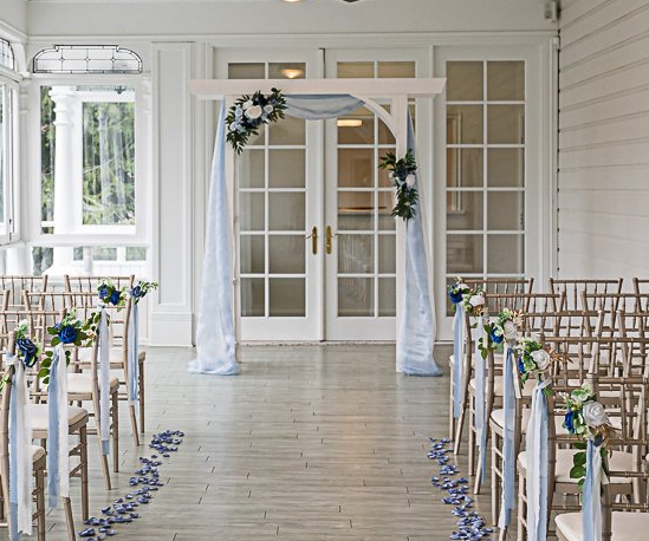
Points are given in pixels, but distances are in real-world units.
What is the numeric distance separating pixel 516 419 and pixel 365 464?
75.7 inches

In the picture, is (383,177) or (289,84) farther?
(383,177)

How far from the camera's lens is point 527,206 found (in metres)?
11.5

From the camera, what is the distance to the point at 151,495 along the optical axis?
5810 millimetres

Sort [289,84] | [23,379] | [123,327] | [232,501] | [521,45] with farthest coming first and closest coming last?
1. [521,45]
2. [289,84]
3. [123,327]
4. [232,501]
5. [23,379]

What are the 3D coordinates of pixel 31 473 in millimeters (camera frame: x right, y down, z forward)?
(-1194, 823, 4481)

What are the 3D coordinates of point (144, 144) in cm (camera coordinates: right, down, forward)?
(-191, -134, 1155)

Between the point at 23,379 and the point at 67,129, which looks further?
the point at 67,129

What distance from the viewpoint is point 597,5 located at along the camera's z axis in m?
9.80

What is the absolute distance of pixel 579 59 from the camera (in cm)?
1049

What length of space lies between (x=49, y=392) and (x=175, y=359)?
576cm

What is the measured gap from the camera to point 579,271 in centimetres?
1058

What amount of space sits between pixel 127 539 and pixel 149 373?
15.2ft

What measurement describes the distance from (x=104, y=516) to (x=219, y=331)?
13.7 feet

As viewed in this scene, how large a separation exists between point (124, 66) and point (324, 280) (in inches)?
122

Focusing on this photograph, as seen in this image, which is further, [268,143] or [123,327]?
[268,143]

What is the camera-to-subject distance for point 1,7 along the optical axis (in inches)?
403

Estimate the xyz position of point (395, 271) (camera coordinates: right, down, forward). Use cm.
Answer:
(73, 0, 1159)

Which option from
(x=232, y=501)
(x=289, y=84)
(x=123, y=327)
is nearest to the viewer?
(x=232, y=501)

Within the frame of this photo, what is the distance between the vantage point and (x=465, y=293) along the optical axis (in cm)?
640

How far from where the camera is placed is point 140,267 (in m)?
11.7

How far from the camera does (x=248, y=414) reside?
7907 mm

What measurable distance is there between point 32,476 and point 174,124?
7.18 m
